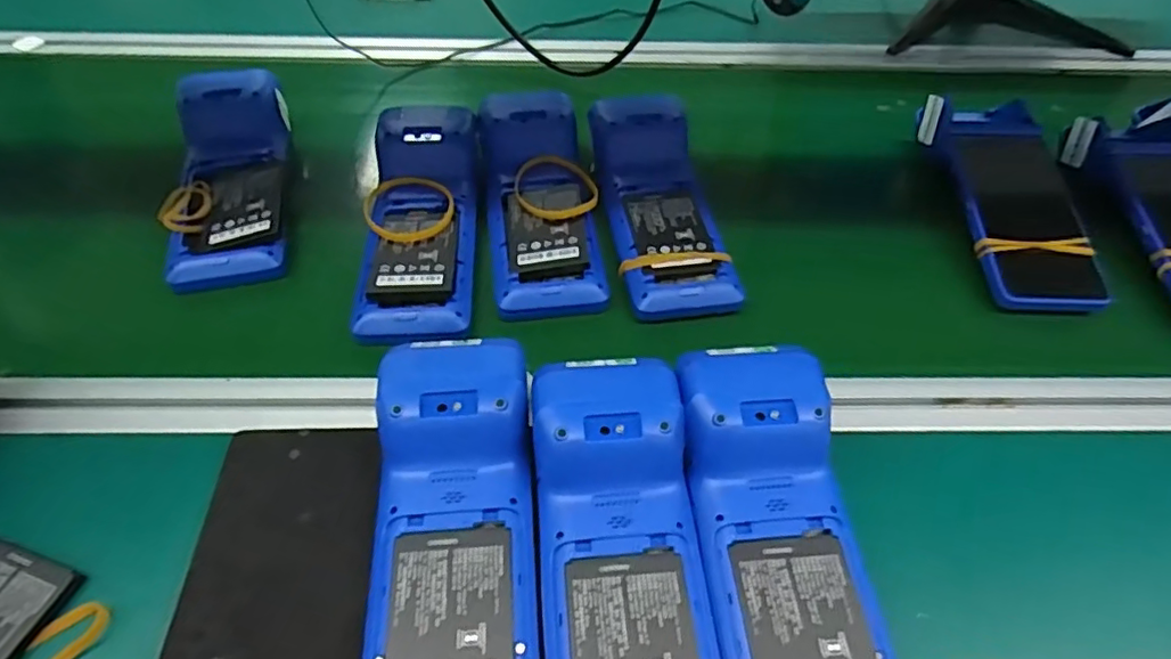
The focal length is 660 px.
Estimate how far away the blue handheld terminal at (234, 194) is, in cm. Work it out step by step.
Endpoints: (227, 71), (219, 288)
Real span ~ 17.2 cm
Span in pixels = sqrt((227 - 219)**2 + (288 - 71)**2) = 217 px
Depth = focal length * real span / span in pixels = 660 * 17.2 / 217 = 52.3 cm
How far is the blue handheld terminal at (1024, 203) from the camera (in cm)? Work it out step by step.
Endpoints: (941, 96), (1044, 312)
Real span ~ 19.2 cm
Span in pixels = sqrt((1044 - 941)**2 + (312 - 96)**2) = 239 px
Depth = focal length * real span / span in pixels = 660 * 19.2 / 239 = 53.0 cm
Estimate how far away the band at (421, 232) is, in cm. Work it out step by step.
Endpoints: (363, 210), (455, 210)
Real span ~ 7.1 cm
Span in pixels = 455 - 363 = 92 px
Depth = focal length * real span / span in pixels = 660 * 7.1 / 92 = 50.9 cm
